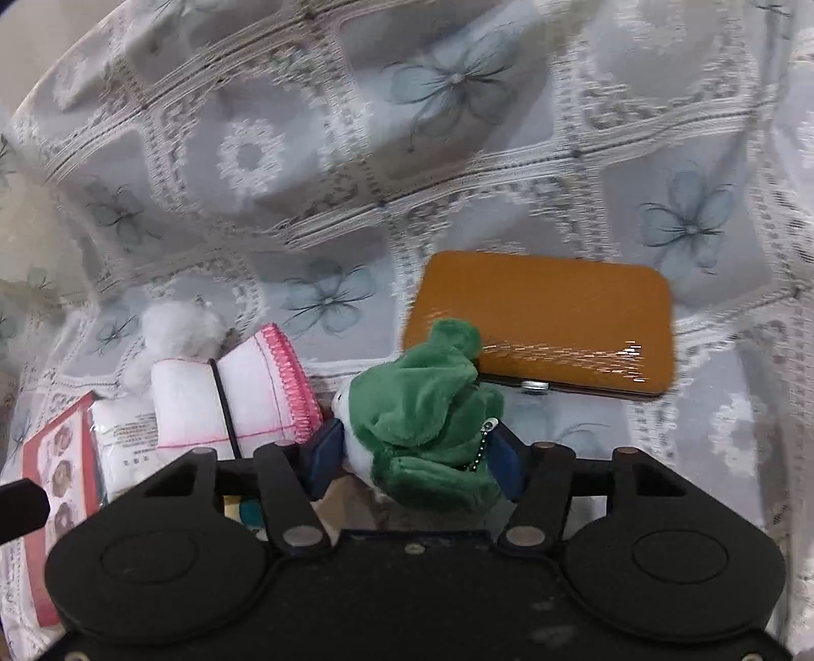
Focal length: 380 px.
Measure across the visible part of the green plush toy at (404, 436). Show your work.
Real size ≈ 6.0 cm
Edge pixels: (348, 457), (503, 400)
Size in the image = √((503 - 348)² + (457 - 400)²) = 165 px
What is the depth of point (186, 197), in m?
0.20
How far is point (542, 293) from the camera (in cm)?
20.2
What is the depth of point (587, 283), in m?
0.20
